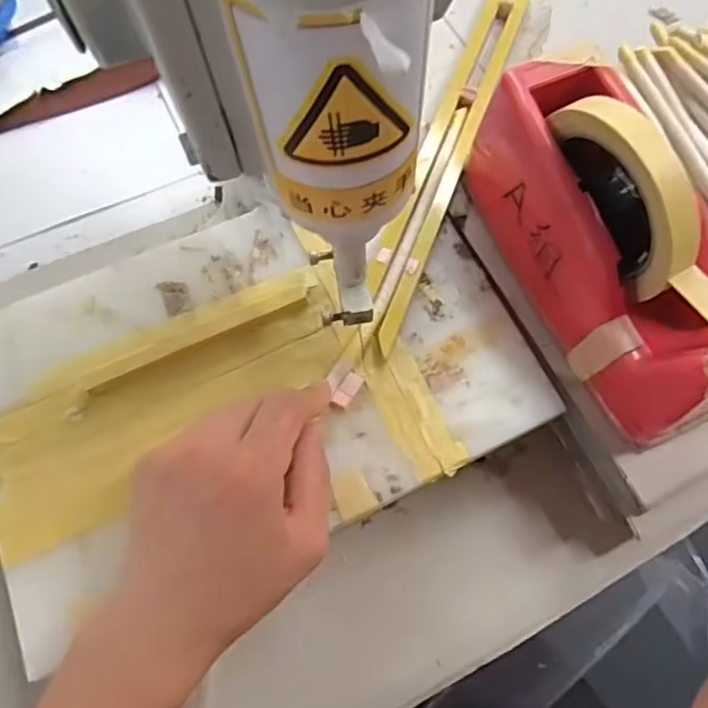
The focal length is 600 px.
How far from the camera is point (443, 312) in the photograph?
357mm

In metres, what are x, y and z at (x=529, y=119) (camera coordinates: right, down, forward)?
(0.090, -0.120, 0.294)

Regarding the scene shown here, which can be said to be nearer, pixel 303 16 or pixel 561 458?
pixel 303 16

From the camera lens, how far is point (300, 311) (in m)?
0.36

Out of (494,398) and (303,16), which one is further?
(494,398)

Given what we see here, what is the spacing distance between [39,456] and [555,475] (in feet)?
0.98

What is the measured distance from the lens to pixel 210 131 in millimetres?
178

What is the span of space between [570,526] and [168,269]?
0.964 feet

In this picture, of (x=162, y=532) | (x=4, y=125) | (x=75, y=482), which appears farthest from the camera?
(x=4, y=125)

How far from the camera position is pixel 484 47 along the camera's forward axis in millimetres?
418

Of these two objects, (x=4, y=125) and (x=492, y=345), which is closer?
(x=492, y=345)

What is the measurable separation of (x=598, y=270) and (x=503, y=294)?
7.9 cm

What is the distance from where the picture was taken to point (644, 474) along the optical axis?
0.32 m

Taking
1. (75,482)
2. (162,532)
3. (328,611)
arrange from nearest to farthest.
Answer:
1. (162,532)
2. (75,482)
3. (328,611)

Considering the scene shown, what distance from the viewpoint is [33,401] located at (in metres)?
0.35

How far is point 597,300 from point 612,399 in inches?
2.29

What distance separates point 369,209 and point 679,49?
30.3cm

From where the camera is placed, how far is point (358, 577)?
374 millimetres

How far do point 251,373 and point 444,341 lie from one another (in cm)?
11.3

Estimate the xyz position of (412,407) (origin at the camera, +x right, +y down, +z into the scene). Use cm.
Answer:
(3.4, 3.0, 33.9)

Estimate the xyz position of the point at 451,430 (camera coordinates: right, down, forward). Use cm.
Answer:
(5.5, 4.2, 33.3)

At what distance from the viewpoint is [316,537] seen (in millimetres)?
285

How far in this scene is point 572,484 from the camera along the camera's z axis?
1.233 feet
